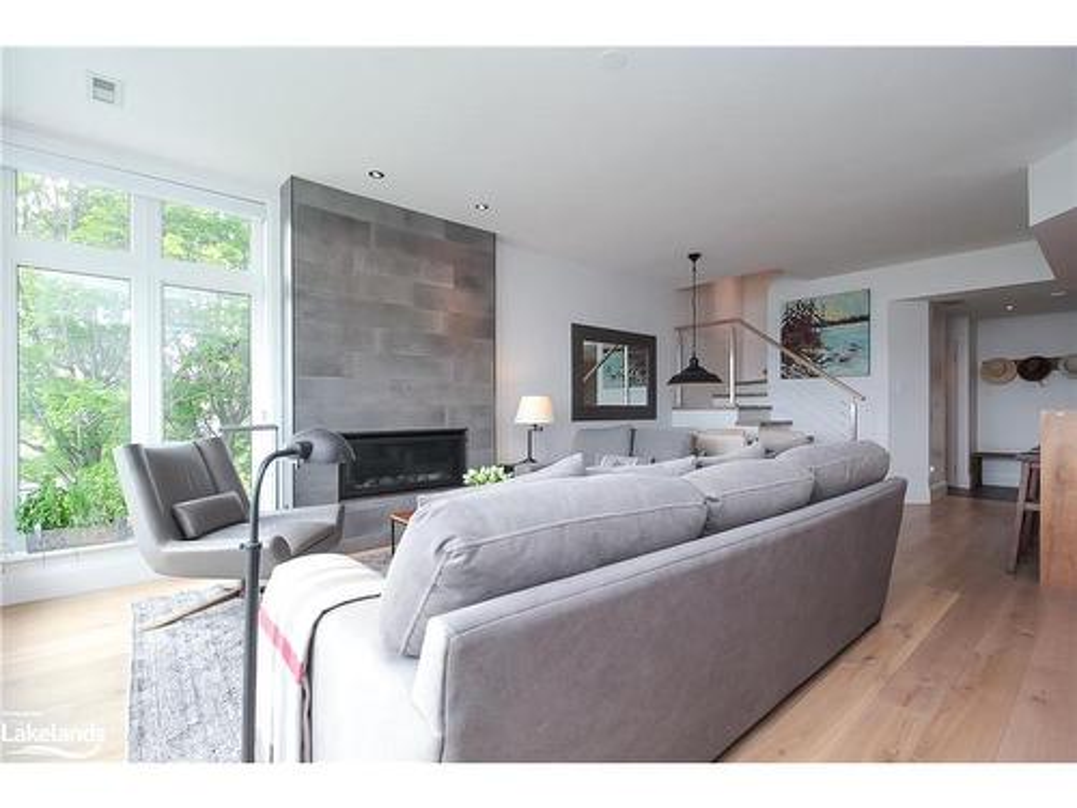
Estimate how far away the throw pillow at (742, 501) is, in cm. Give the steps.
Endpoints: (705, 502), (813, 474)
True size ≈ 33.9 cm
Size in pixels = √((813 − 705)² + (502 − 474)²) = 112 px
Focal length ≈ 540 px
Depth = focal length × true size ÷ size in pixels = 540 × 33.9 ÷ 112 = 163.4 cm
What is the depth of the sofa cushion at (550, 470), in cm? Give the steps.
Endpoints: (512, 478), (585, 465)
True size ≈ 26.4 cm
Size in pixels = √((585 − 512)² + (478 − 465)²) = 74 px
Depth = focal length × true size ÷ size in pixels = 540 × 26.4 ÷ 74 = 192.6 cm
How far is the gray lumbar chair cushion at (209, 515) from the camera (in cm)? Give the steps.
Endpoints: (176, 524), (244, 505)
True size ≈ 34.2 cm
Size in pixels = √((244 − 176)² + (524 − 505)²) = 71 px
Depth = focal length × true size ÷ size in pixels = 540 × 34.2 ÷ 71 = 260.1 cm
